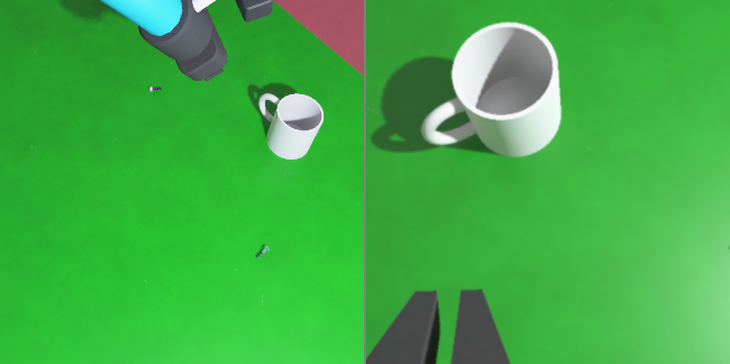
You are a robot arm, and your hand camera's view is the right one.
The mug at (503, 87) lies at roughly 41.7cm from the camera.
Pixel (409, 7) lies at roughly 44.8cm from the camera.
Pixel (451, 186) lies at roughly 40.1cm from the camera.
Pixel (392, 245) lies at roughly 39.0cm from the camera.
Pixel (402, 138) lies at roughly 41.4cm from the camera.
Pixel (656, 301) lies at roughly 36.9cm from the camera.
